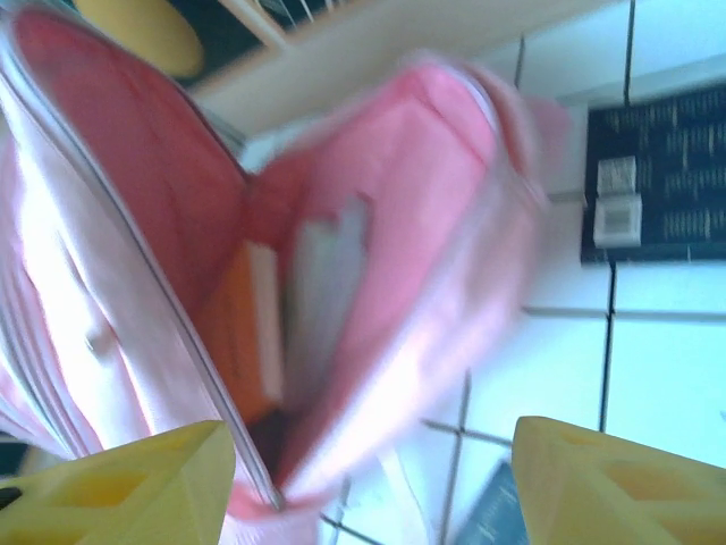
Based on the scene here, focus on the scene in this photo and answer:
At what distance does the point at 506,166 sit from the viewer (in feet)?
0.774

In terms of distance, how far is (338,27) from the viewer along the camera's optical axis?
0.543 meters

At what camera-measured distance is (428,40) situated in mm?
523

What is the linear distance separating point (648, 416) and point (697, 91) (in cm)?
22.9

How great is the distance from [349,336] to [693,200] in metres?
0.247

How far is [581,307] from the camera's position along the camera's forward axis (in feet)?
1.071

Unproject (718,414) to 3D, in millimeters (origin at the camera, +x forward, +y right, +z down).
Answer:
(256, 205, 79)

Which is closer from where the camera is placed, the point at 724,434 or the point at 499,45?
the point at 724,434

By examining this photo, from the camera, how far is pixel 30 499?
0.204ft

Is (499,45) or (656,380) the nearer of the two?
(656,380)

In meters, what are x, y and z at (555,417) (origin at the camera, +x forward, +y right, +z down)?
(0.309, 0.134, 0.097)

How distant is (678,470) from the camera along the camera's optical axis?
0.217ft

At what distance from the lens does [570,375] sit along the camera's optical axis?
0.313 meters

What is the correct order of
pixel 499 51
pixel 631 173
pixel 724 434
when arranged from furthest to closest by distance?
pixel 499 51 → pixel 631 173 → pixel 724 434

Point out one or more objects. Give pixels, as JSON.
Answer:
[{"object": "orange book", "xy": [233, 329]}]

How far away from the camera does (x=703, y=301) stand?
0.920ft

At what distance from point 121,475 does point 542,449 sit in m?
0.070

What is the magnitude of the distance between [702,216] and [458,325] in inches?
7.39
